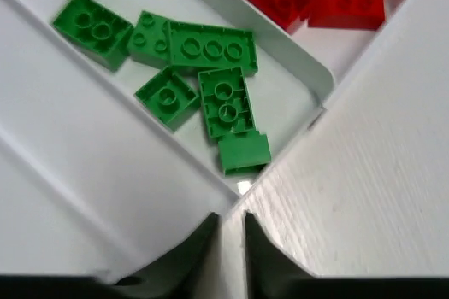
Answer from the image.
In this shot, the vertical image direction of the green lego @ (102,33) with respect to the white ridged plastic tray @ (121,187) is up.
In order to be centred horizontally, the white ridged plastic tray @ (121,187) would have to be shifted to the right.
The green lego @ (102,33) is out of line with the gripper, and to fix that it must be moved in the image to the right.
